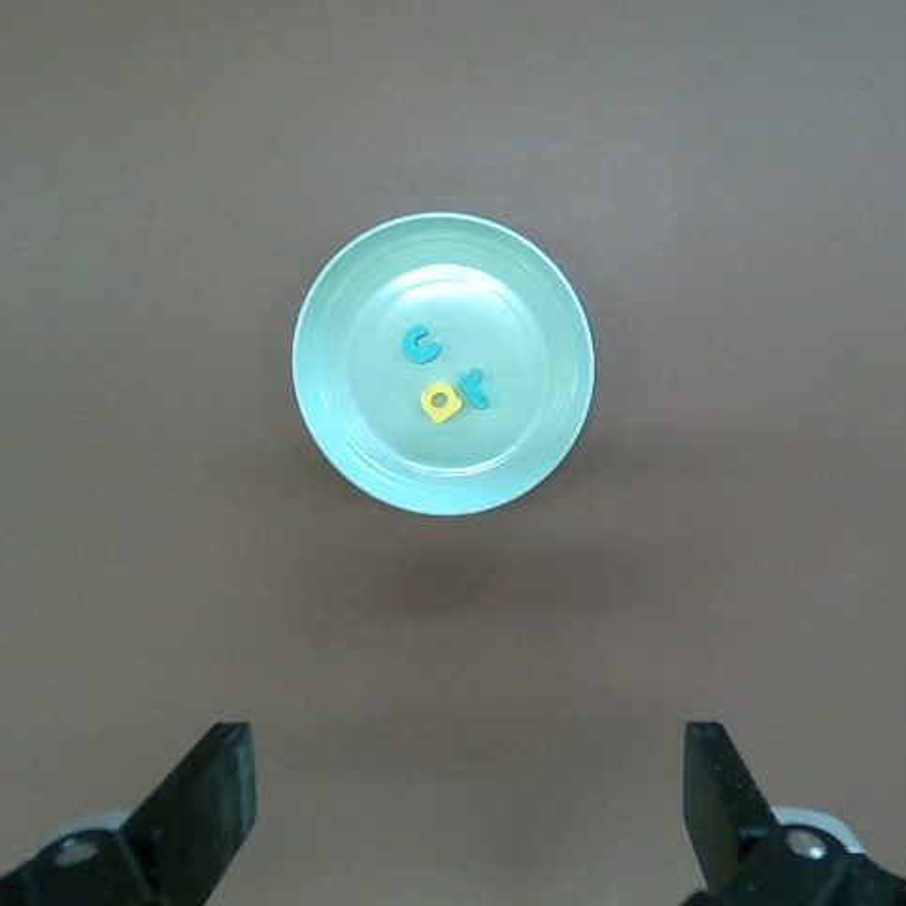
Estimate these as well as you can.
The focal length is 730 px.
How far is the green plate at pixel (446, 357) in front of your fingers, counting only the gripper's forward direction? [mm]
It's 341 mm.
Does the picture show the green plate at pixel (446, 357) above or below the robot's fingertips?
In the picture, the green plate at pixel (446, 357) is above the robot's fingertips.
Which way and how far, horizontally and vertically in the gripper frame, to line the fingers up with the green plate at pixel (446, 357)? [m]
Shift 0.038 m left and 0.103 m up.
